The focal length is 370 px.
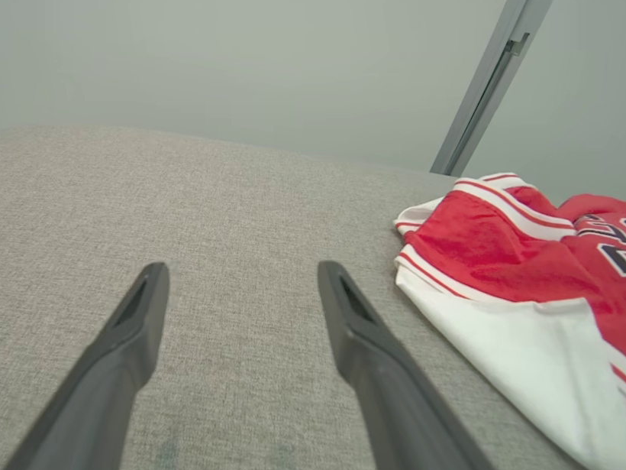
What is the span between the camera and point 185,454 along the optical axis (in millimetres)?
145

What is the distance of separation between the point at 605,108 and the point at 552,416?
735 mm

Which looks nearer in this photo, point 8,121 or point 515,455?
point 515,455

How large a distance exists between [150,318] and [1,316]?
6.11 inches

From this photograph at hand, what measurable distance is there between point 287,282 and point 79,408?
17.9 cm

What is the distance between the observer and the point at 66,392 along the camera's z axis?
0.193 ft

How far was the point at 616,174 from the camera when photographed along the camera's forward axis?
80.1cm

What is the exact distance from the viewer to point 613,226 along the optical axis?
28.9cm

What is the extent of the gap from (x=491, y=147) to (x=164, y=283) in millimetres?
787

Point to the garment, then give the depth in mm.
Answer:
(527, 274), 249 mm

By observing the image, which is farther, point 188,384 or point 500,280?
point 500,280

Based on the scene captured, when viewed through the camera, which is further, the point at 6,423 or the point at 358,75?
the point at 358,75

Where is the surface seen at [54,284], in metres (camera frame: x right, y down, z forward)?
(-0.146, 0.028, 0.192)

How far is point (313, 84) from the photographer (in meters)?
0.67

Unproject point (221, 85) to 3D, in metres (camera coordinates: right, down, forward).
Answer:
(-0.162, -0.266, 0.655)

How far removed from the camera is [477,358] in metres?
0.21

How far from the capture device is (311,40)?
62.6cm

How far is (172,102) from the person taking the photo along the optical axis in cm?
66.3
